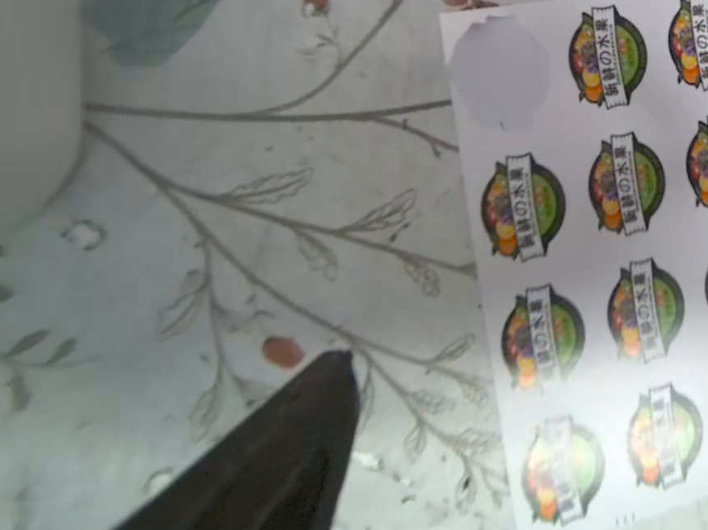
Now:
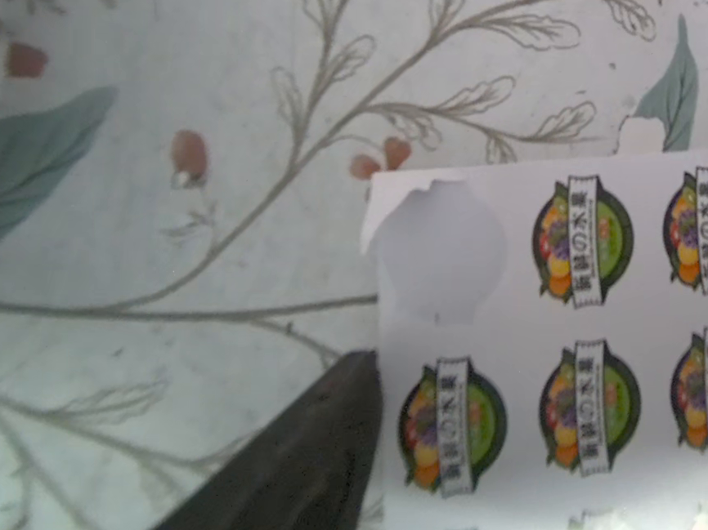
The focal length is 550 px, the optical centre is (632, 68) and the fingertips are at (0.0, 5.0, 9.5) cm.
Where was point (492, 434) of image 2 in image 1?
[555, 210]
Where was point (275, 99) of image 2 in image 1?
out of view
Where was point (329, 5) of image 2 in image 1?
out of view
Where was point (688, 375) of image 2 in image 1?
[698, 153]
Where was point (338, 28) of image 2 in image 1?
out of view
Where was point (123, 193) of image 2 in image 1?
[263, 21]
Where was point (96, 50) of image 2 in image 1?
out of view
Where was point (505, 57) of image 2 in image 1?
out of view
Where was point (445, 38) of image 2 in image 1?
out of view
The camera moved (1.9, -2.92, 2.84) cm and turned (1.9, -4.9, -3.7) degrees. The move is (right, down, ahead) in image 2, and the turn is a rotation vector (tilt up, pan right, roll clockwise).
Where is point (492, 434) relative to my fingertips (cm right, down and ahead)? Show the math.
Same point in image 1: (555, 210)
Lens distortion: small
Without the rotation = (555, 210) rotated by (-1.9, 4.9, 3.7) degrees = (592, 224)
Parallax in y = 224 - 434 = -210 px
Pixels from centre = 224 - 68 = 156 px
Depth = (focal length × move down - pixels from centre × move ahead) / parallax = (550 × (-2.92) - 156 × 2.84) / (-210) = (-1606 - 443.04) / (-210) = -2049.04 / (-210) = 9.8 cm
Right of the camera ≈ -2.5 cm
Down from the camera ≈ 6.1 cm
Offset = (right, down, depth) - fingertips = (-2.5, 6.1, 9.8) - (0.0, 5.0, 9.5) = (-2.5, 1.1, 0.3) cm
Between the fingers? maybe
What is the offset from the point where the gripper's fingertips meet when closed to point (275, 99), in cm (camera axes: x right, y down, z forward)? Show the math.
Same point in image 1: out of view, so can't triangulate
Depth by eye ≈ 9.5 cm
Right of the camera = (x - centre x) × depth / focal length = (275 - 632) × 9.5 / 550 = -6.2 cm
Down from the camera = (y - centre y) × depth / focal length = (99 - 68) × 9.5 / 550 = 0.5 cm
Offset = (right, down, depth) - fingertips = (-6.2, 0.5, 9.5) - (0.0, 5.0, 9.5) = (-6.2, -4.5, 0.0) cm
Between the fingers? no
